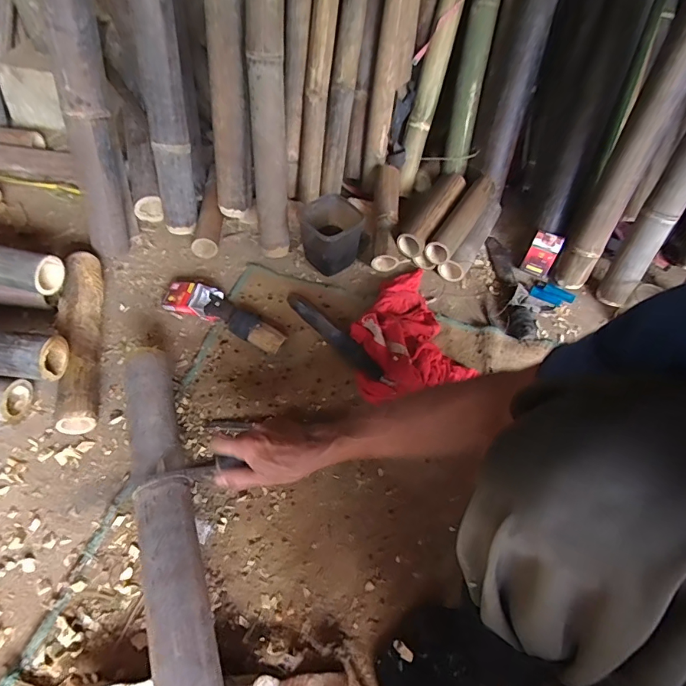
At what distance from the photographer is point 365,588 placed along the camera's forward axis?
596 millimetres

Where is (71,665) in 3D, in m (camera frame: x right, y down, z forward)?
(-0.324, 0.386, 0.519)

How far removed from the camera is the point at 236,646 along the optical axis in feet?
1.739

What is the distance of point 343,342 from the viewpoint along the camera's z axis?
0.796 metres

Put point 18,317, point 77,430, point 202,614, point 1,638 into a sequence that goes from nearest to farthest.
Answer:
point 202,614
point 1,638
point 77,430
point 18,317

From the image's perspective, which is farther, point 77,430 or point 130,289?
point 130,289

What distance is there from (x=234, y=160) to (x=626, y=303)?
2.730 feet

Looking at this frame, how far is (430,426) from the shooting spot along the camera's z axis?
18.15 inches

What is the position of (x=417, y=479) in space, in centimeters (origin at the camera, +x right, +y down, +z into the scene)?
(11.5, 21.3, 67.5)

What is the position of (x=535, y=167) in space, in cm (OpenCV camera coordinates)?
(46.5, -42.3, 104.9)

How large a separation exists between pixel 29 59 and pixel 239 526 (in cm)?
127.1

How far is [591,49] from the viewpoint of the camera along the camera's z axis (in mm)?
863

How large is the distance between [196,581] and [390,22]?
107.1cm

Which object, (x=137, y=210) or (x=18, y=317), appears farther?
(x=137, y=210)

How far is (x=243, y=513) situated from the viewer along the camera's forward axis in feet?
2.102

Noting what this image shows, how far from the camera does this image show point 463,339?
2.807ft

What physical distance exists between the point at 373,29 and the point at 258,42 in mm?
350

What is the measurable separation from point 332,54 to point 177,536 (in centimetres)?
93.4

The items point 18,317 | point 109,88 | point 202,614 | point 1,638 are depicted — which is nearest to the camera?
point 202,614

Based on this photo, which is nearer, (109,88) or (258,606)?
(258,606)

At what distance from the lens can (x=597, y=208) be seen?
2.776ft

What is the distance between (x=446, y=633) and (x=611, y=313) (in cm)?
70.9

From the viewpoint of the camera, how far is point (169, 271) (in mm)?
892
